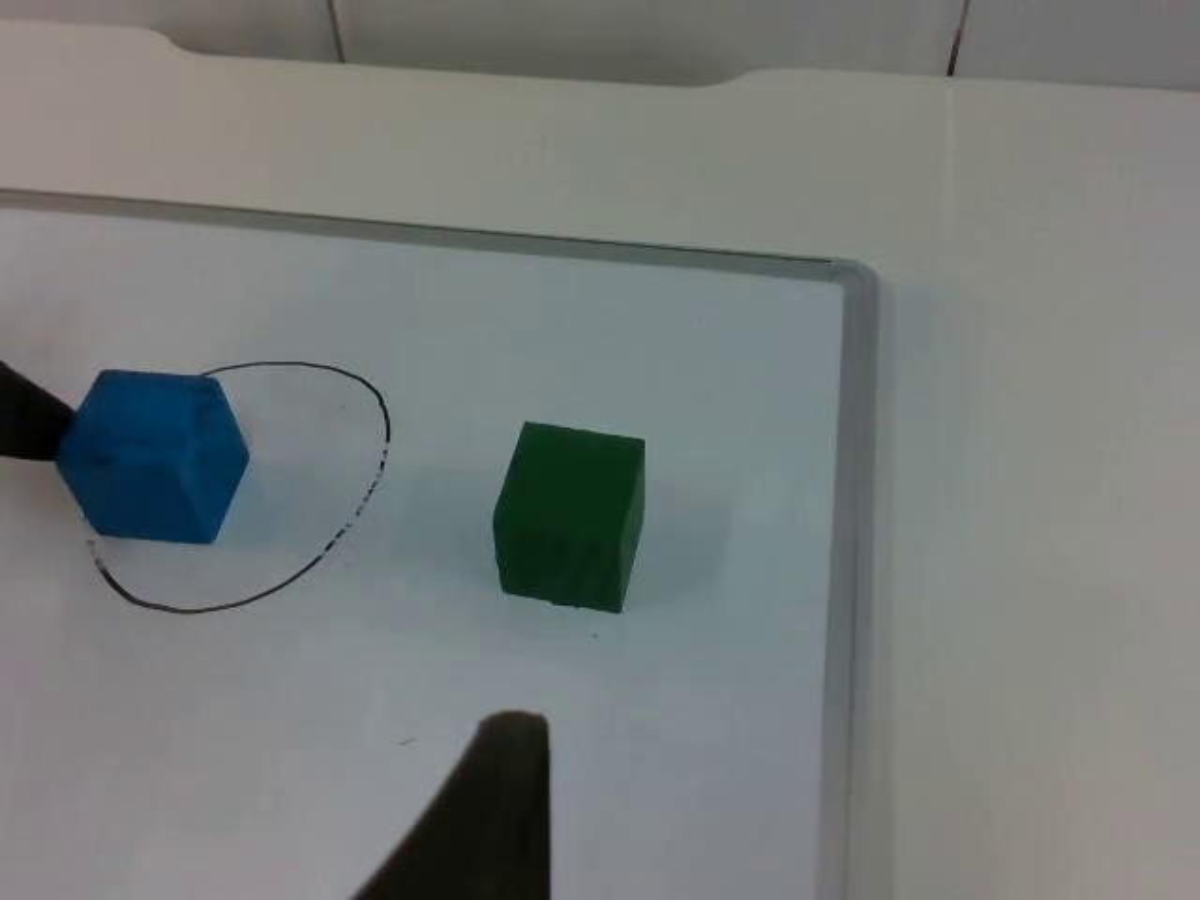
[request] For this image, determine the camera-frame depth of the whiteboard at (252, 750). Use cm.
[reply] 40.4 cm or so.
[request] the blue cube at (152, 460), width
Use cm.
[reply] Probably around 7.5 cm.
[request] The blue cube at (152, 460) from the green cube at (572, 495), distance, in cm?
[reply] Estimated: 15.8 cm.
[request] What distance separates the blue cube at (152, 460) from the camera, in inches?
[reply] 16.9 in from the camera.
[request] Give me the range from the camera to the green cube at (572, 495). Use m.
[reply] That's 0.411 m.
